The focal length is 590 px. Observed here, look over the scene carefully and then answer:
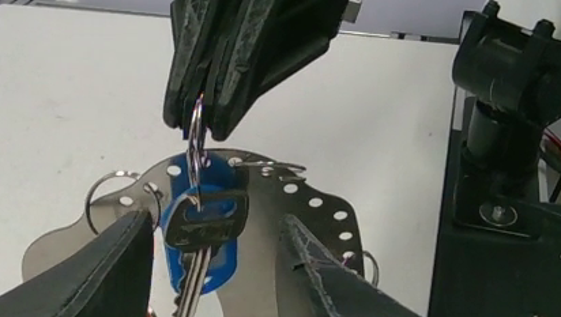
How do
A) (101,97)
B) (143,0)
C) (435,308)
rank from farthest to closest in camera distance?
(143,0), (101,97), (435,308)

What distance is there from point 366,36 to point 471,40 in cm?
30.1

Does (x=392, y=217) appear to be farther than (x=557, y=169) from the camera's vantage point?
No

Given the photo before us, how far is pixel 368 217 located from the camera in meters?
0.530

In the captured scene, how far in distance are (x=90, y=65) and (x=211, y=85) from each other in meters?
0.647

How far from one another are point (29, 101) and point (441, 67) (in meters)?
0.497

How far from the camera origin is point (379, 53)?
747mm

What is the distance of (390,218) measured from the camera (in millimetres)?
527

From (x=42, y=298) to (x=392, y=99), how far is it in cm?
61.0

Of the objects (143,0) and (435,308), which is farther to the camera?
(143,0)

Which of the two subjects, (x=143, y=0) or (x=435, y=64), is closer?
(x=435, y=64)

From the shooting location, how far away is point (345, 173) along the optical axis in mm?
574

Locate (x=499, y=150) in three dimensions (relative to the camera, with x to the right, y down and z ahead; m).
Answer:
(0.192, -0.007, 0.537)

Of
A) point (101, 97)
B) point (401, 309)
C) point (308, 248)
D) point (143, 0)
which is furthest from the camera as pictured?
point (143, 0)

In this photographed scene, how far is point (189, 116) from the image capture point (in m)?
0.157

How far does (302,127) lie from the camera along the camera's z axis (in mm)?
633

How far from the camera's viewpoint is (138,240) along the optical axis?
120 millimetres

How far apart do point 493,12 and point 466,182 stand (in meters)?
0.154

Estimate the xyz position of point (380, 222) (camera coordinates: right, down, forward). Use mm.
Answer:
(86, 56, 524)

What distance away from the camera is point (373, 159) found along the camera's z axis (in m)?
0.588

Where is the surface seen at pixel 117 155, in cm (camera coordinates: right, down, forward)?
(-17.1, -0.3, 60.6)

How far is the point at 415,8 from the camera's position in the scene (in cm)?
81.7
